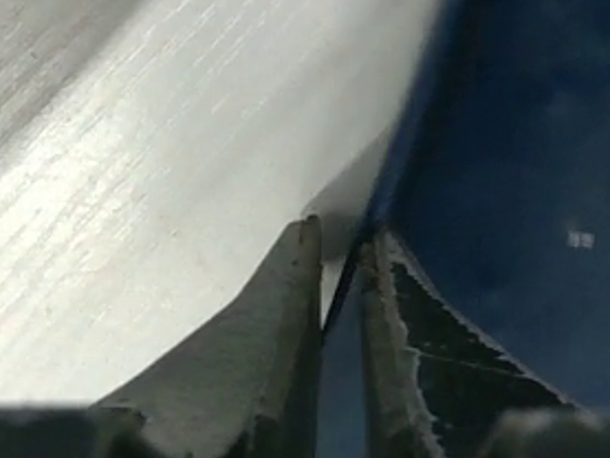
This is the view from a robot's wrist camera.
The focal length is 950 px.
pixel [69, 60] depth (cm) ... 13.7
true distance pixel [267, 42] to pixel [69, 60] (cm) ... 2.9
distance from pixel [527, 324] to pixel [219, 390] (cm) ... 9.2
